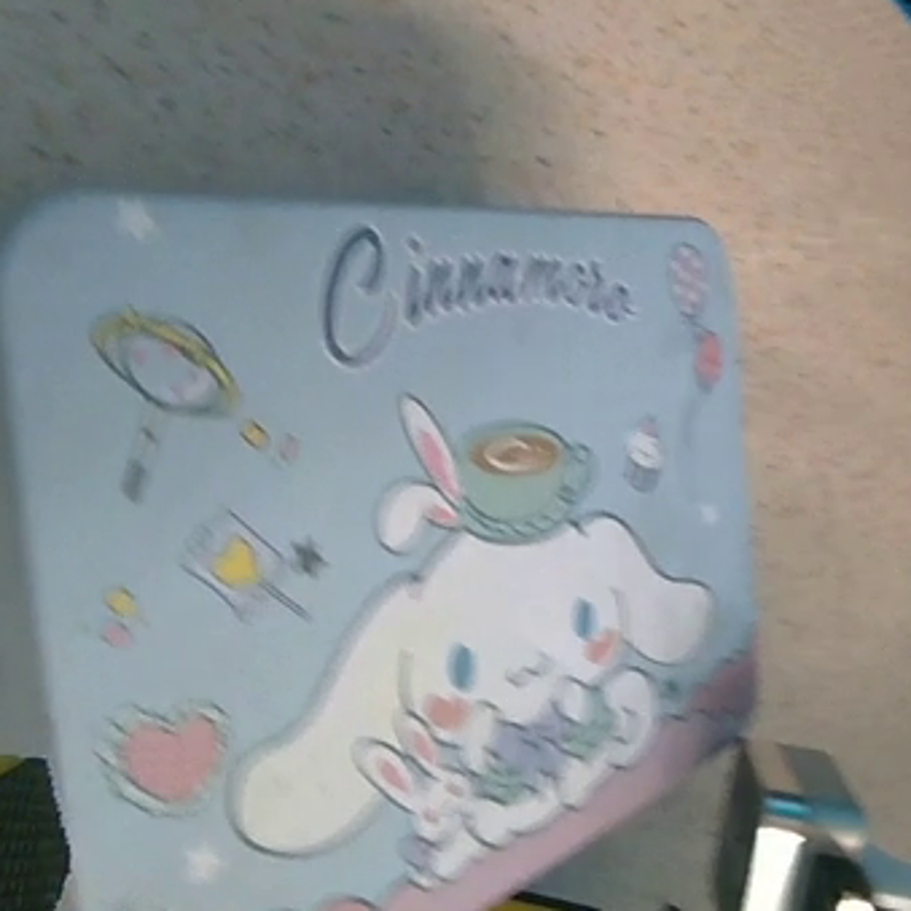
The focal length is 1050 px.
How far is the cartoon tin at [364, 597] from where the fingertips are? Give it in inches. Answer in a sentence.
The straight-line distance between the gripper tips and the cartoon tin at [364, 597] is 3.4in.

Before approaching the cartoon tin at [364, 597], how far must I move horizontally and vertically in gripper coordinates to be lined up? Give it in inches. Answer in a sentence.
The alignment correction needed for the cartoon tin at [364, 597] in the gripper frame is 1.3in to the left and 1.2in down.

